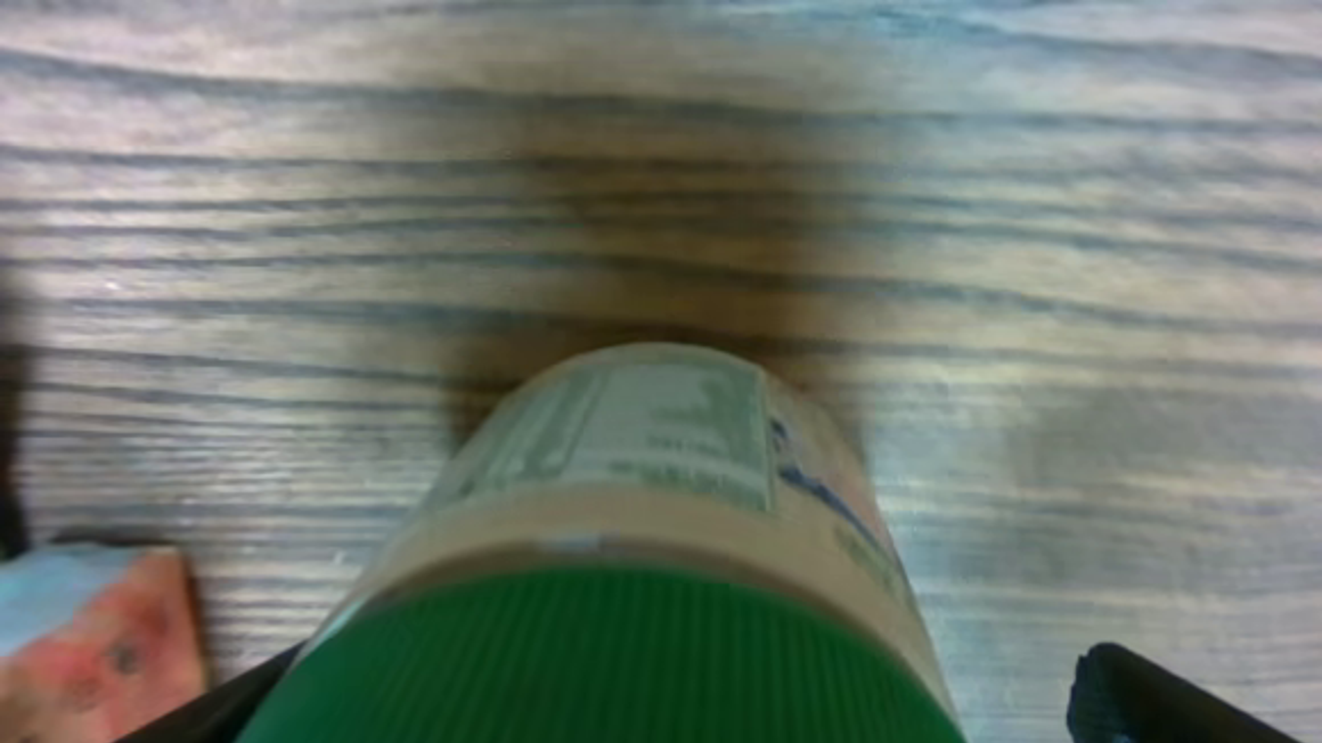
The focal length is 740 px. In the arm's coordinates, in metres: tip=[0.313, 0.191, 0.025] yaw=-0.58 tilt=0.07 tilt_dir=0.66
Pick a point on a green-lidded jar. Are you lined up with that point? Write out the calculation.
Green-lidded jar: at (625, 646)
Spot straight below the gripper: (718, 544)
Gap right in the image ≈ -0.008 m
Gap up in the image ≈ 0.029 m, ignoring height (the point only appears below the landing spot because of the viewpoint)
Image right, in the arm's axes = (cos(yaw), sin(yaw)) = (cos(-0.58), sin(-0.58)) = (0.836, -0.548)
Image up, in the arm's axes = (-sin(yaw), cos(yaw)) = (0.548, 0.836)
Move = gap right * image right + gap up * image up = -0.008 * (0.836, -0.548) + 0.029 * (0.548, 0.836) = (0.009, 0.029) m
Target = tip + move = (0.313, 0.191) + (0.009, 0.029) = (0.322, 0.220) m
Length of the move = sqrt(0.009^2 + 0.029^2) = 0.030 m
Lined up (within 0.02 m)? 0.030 >= 0.02, so no
